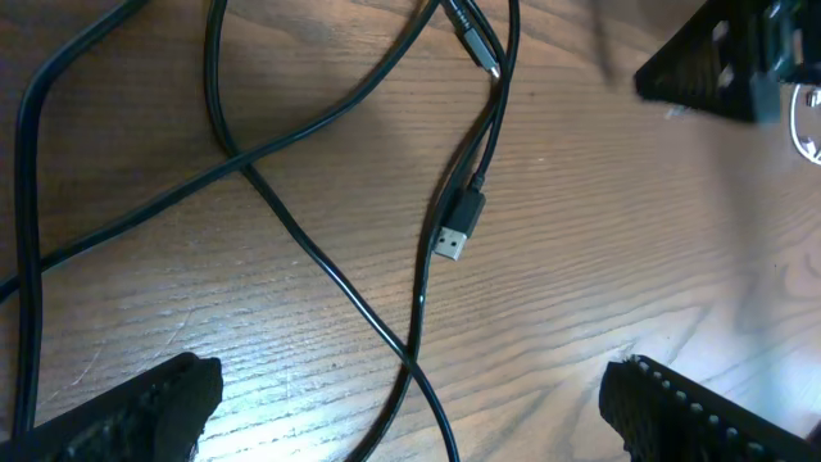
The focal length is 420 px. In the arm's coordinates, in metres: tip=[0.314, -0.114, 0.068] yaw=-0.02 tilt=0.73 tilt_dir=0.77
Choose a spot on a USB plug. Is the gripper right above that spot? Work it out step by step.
USB plug: at (459, 223)
Going straight down, the gripper lands at: (303, 325)
Offset right in the image: about 0.068 m
Offset up in the image: about 0.041 m
Image right, in the arm's axes = (cos(yaw), sin(yaw)) = (cos(-0.02), sin(-0.02)) = (1.000, -0.020)
Image up, in the arm's axes = (-sin(yaw), cos(yaw)) = (0.020, 1.000)
Move = offset right * image right + offset up * image up = 0.068 * (1.000, -0.020) + 0.041 * (0.020, 1.000) = (0.069, 0.040) m
Goal = tip + move = (0.314, -0.114) + (0.069, 0.040) = (0.383, -0.074) m
Length of the move = sqrt(0.069^2 + 0.040^2) = 0.080 m
Lined up (within 0.02 m)? 0.080 >= 0.02, so no
